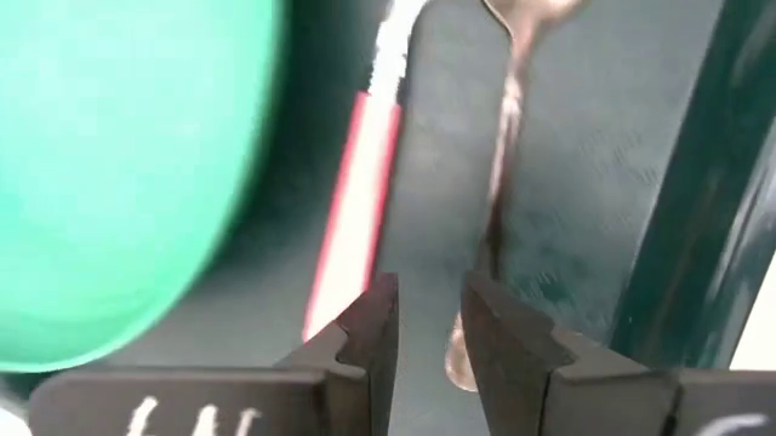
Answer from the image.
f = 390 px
Sideways distance, fingertips to the fork at pixel (352, 218)? Round it. left: 2 cm
please estimate depth for the fork at pixel (352, 218)
Round it. 12 cm
